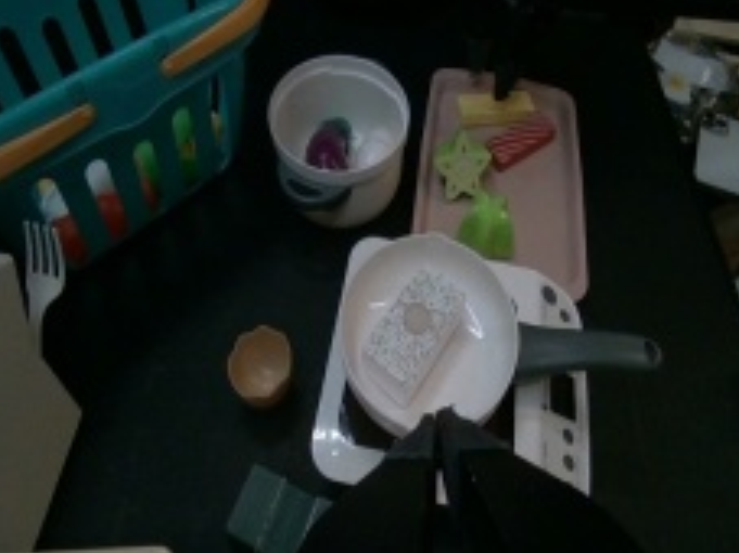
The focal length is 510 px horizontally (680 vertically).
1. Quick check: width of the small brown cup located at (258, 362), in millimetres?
45 millimetres wide.
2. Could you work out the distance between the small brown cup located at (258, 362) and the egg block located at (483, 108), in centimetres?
Approximately 29.8 centimetres.
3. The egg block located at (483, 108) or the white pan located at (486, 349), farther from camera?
The egg block is deeper.
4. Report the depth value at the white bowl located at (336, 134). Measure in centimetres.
Roughly 46.2 centimetres.
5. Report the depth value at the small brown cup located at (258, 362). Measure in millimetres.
363 millimetres or so.
